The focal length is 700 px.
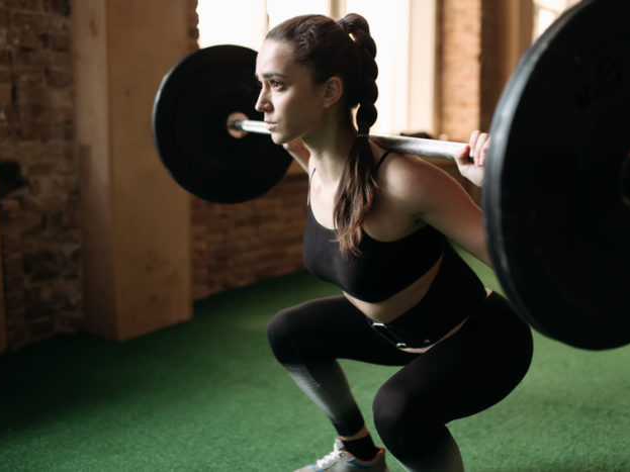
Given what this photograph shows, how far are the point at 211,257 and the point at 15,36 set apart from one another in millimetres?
1579

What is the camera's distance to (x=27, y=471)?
1.96 meters

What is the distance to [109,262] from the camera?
3022mm

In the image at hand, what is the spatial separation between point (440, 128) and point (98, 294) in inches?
144

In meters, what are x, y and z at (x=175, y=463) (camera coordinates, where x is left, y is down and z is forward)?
(0.40, 0.66, 2.01)

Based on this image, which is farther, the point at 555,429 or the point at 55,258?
the point at 55,258

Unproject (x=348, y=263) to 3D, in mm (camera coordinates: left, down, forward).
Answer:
(-71, 58, 1487)

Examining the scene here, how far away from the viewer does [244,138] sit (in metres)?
2.17

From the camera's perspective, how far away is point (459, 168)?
4.42ft

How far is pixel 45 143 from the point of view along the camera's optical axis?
297 centimetres

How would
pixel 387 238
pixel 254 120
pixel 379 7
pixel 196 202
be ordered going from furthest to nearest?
pixel 379 7, pixel 196 202, pixel 254 120, pixel 387 238

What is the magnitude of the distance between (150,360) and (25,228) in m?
0.78

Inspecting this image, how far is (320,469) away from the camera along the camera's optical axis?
188 cm

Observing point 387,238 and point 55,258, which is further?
point 55,258

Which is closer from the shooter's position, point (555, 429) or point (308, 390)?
point (308, 390)

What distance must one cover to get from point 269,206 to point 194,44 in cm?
111

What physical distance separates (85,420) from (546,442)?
1477mm

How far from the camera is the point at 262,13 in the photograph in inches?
160

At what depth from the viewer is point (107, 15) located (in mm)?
2842

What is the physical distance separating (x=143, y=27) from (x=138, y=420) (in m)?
1.66

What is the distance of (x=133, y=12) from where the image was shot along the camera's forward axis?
2.95 m

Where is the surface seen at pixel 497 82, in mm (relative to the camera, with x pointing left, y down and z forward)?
(-1615, -1364, 6183)

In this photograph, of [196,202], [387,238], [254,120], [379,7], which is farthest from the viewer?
[379,7]
